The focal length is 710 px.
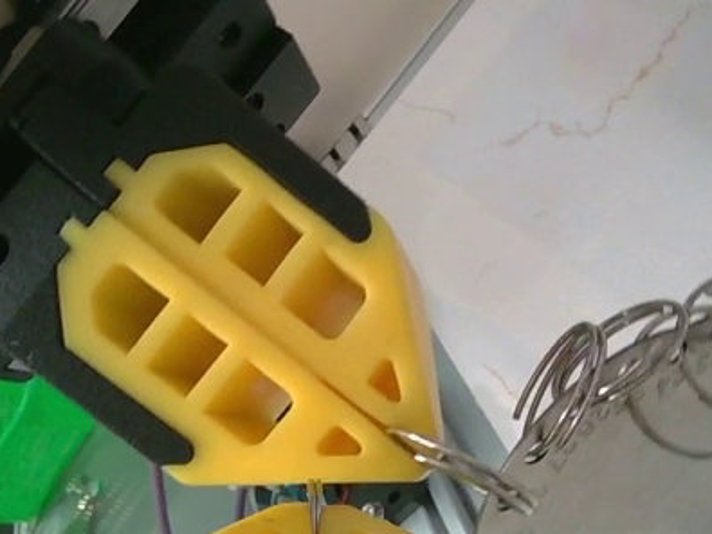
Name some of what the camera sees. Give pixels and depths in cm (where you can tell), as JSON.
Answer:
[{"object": "green crate", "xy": [8, 442], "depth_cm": 72.8}, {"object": "plate", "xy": [693, 460]}]

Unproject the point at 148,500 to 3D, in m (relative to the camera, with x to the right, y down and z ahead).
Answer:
(-0.193, 0.217, 0.639)

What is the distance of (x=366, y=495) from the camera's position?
1.406 feet

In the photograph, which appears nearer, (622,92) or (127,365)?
(127,365)

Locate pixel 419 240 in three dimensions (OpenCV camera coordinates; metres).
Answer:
(0.044, -0.018, 0.507)

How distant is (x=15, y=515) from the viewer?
796 mm

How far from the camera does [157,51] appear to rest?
0.436 ft

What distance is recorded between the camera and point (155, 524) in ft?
2.006

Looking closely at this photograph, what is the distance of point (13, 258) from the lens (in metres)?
0.104

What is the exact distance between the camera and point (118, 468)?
0.715 metres

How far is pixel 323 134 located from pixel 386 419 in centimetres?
63.2

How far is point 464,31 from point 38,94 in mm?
514

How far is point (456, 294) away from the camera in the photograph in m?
0.457

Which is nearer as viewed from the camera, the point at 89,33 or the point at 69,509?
the point at 89,33

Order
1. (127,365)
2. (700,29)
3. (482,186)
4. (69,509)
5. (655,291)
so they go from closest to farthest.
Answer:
(127,365)
(655,291)
(700,29)
(482,186)
(69,509)

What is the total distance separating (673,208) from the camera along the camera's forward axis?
1.212 feet

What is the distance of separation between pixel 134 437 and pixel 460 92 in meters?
0.480
